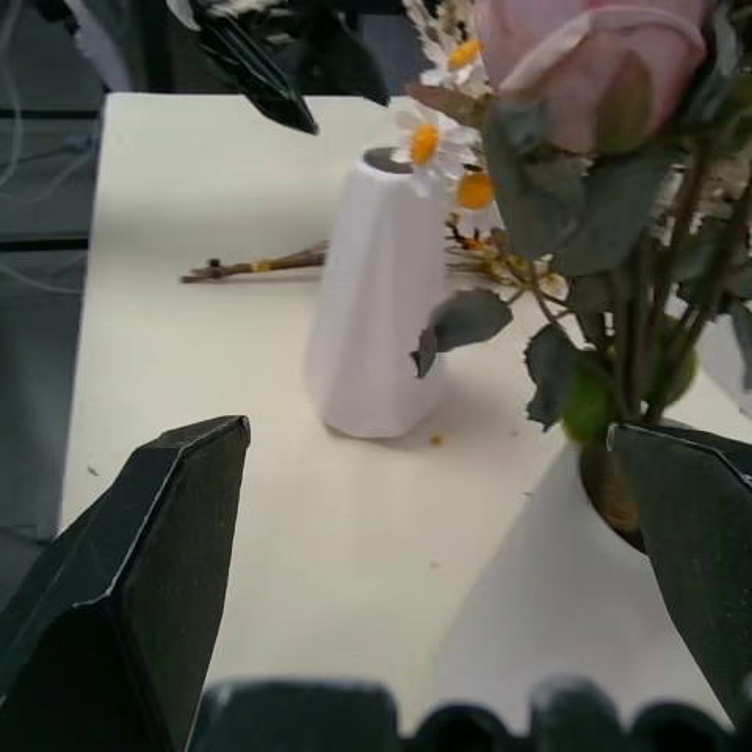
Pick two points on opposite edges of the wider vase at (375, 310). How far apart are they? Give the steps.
Physical size ≈ 14.7 cm
Edge pixels: (372, 438), (381, 150)
Size in pixels = √((381 − 372)² + (438 − 150)²) = 288 px
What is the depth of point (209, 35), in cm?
33.9
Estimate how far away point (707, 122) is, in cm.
11.3
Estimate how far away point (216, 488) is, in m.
0.09
